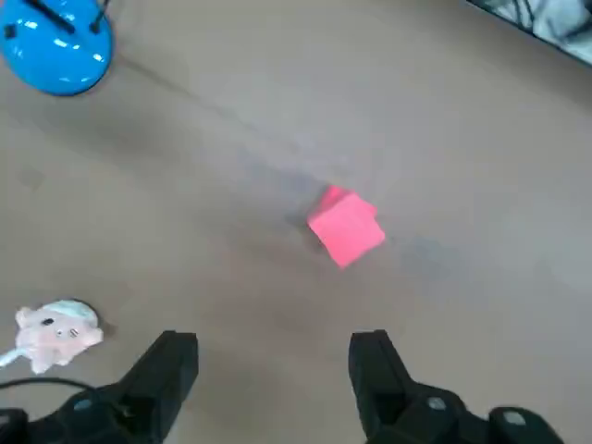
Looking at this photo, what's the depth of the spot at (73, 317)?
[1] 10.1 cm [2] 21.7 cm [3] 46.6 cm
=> 3
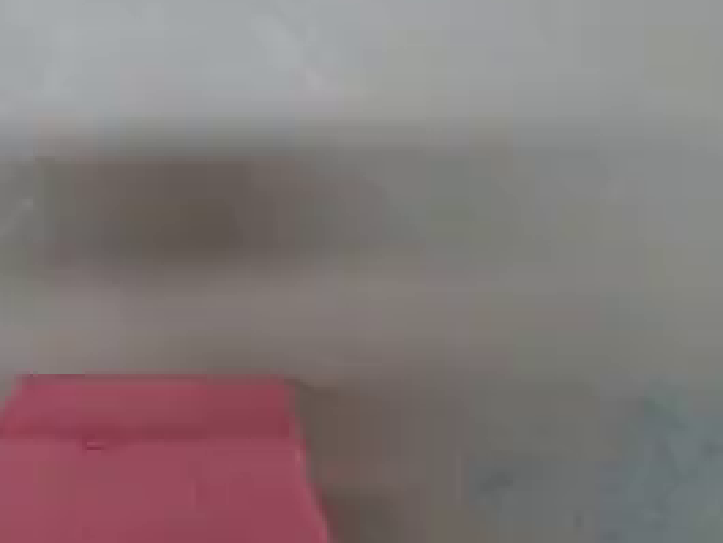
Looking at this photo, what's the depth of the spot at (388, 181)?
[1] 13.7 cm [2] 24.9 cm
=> 2
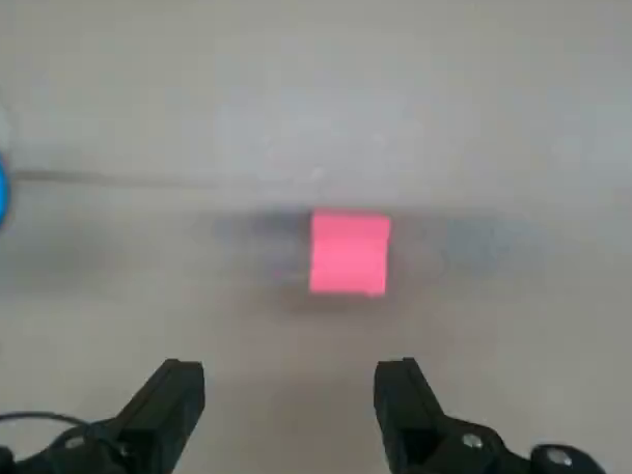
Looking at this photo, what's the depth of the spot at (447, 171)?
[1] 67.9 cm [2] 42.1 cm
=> 2
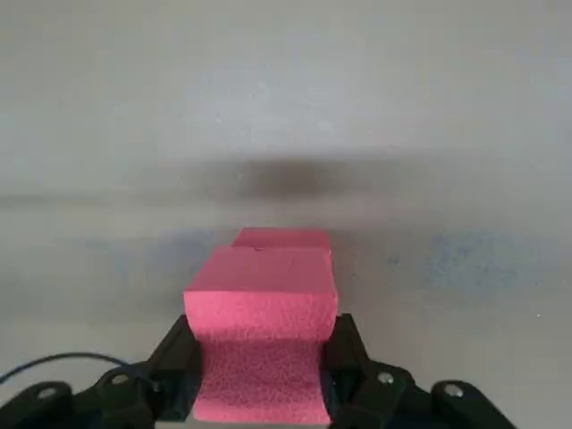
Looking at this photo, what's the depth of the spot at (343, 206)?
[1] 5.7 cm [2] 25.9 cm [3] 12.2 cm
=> 2
